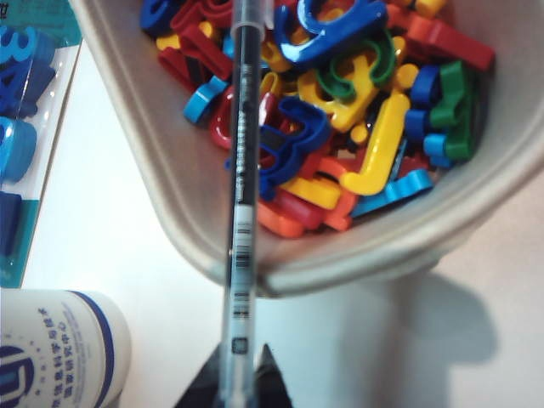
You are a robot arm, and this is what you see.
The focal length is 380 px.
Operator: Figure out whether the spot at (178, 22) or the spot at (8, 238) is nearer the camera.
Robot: The spot at (178, 22).
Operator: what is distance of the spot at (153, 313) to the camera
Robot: 164 mm.
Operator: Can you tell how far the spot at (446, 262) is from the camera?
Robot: 126 mm.
